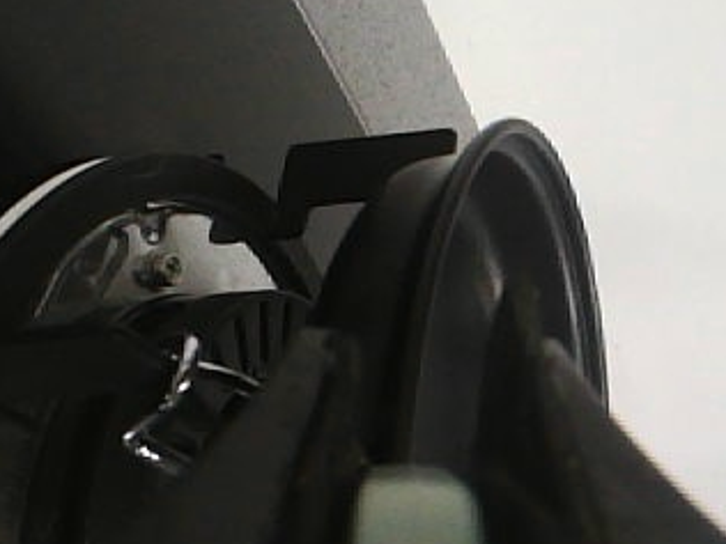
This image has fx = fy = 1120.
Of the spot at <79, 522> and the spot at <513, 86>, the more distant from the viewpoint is the spot at <513, 86>.
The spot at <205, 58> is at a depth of 0.314 meters.
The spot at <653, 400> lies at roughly 0.710 meters from the camera.
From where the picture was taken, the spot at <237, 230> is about 0.290 meters away.
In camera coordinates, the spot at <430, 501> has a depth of 0.098 meters.
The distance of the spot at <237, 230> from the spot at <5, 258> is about 0.080 meters.
